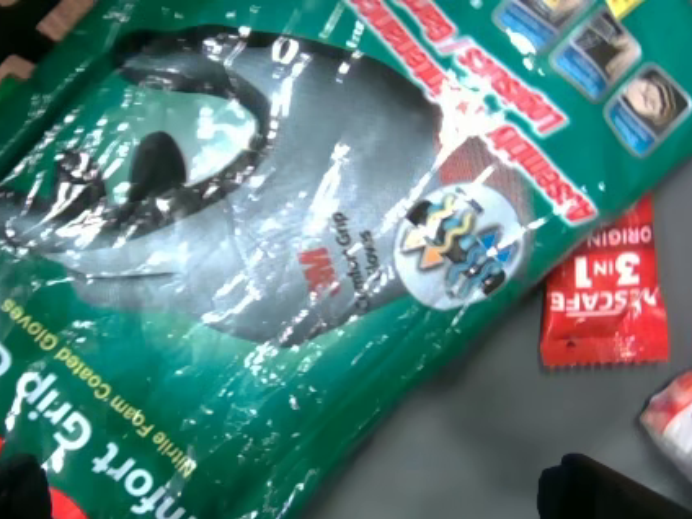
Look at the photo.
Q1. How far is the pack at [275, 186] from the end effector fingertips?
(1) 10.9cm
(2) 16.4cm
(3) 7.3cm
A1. 3

